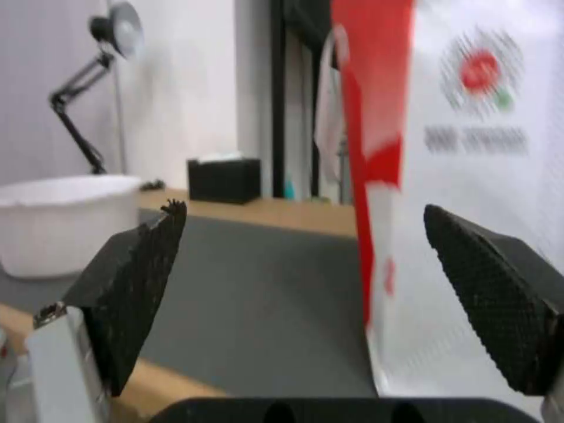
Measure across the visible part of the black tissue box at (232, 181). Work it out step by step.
True size ≈ 22.3 cm
Edge pixels: (188, 181), (260, 181)
Size in the image = 260 - 188 = 72 px
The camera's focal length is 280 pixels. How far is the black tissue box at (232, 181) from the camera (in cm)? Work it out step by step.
Distance = focal length · true size / size in the image = 280 · 22.3 / 72 = 86.7 cm
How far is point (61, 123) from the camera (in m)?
1.147
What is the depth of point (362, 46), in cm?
26.9
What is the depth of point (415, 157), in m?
0.224
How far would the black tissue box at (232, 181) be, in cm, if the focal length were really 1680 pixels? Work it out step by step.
Distance = focal length · true size / size in the image = 1680 · 22.3 / 72 = 520.3 cm
